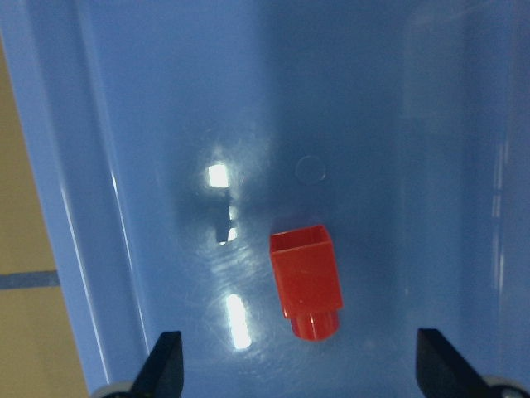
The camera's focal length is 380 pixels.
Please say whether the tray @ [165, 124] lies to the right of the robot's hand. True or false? False.
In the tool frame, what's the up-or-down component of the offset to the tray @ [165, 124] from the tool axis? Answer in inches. Just 3.6 inches up.
